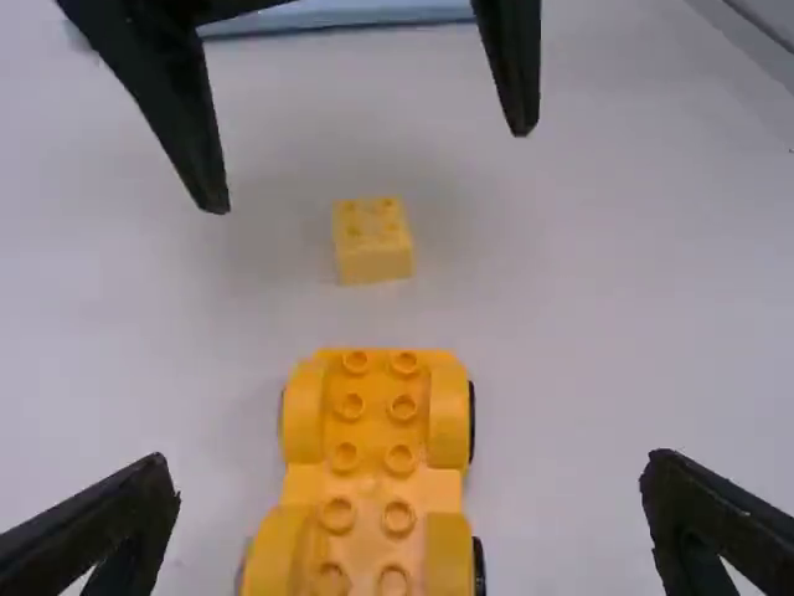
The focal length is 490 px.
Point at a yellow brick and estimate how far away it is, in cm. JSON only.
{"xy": [374, 242], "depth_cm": 20.4}
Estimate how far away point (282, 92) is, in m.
0.324
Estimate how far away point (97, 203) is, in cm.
25.7
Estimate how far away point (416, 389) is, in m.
0.154
